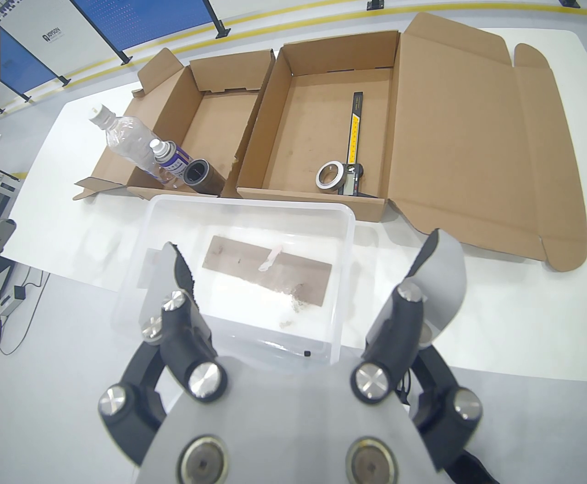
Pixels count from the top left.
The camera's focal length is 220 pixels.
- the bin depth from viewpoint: 28.7cm
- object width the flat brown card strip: 5.8cm
